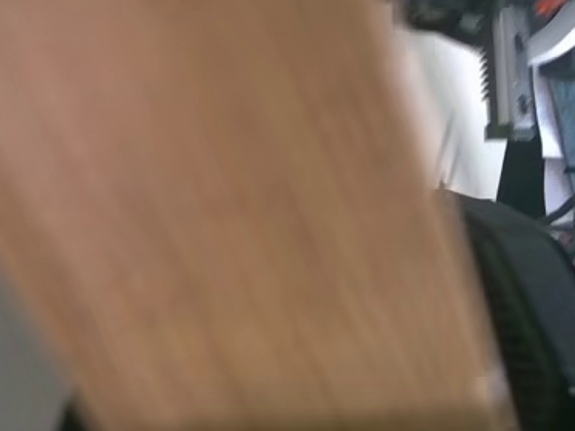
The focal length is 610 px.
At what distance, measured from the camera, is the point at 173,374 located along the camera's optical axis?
60mm

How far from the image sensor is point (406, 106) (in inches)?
2.20

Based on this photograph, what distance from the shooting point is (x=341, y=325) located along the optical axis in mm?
58

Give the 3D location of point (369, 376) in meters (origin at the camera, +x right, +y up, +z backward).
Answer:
(0.008, -0.015, -0.059)

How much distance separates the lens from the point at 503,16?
0.599ft

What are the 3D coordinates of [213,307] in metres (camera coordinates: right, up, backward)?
(-0.007, -0.008, -0.058)

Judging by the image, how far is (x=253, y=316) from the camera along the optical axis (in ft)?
0.189

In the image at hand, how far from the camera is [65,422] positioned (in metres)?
0.067

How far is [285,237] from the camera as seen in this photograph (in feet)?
0.185

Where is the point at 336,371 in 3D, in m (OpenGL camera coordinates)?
(0.005, -0.015, -0.059)

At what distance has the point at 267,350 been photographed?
0.058m

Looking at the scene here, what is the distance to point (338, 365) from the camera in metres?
0.059
